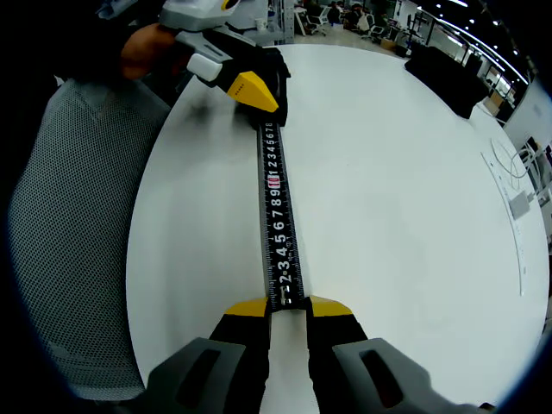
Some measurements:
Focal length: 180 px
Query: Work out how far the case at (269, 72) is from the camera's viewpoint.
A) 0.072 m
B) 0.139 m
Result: B
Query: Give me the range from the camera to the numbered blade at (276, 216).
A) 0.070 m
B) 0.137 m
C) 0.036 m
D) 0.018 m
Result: B
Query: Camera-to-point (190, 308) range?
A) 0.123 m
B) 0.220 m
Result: A
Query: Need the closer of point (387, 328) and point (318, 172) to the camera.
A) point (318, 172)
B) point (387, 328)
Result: B
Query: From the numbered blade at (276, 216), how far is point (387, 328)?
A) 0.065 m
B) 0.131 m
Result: B
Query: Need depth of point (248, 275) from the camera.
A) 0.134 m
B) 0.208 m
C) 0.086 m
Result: A
